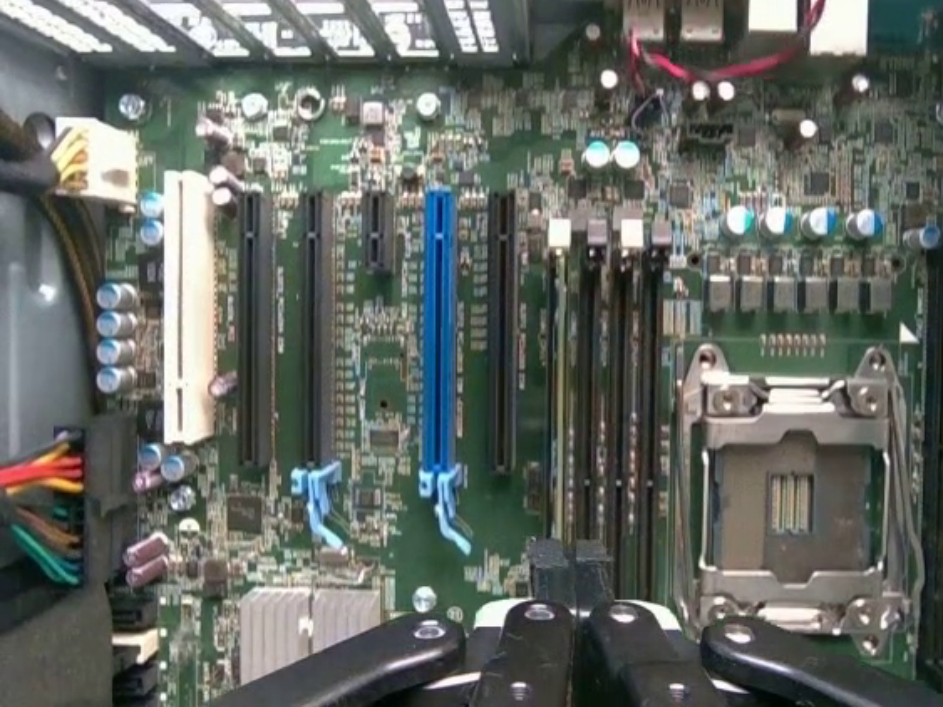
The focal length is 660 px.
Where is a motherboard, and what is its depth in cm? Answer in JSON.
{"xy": [456, 317], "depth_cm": 22.2}
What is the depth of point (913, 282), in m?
0.220
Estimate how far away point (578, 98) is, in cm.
22.2
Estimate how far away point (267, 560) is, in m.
0.227
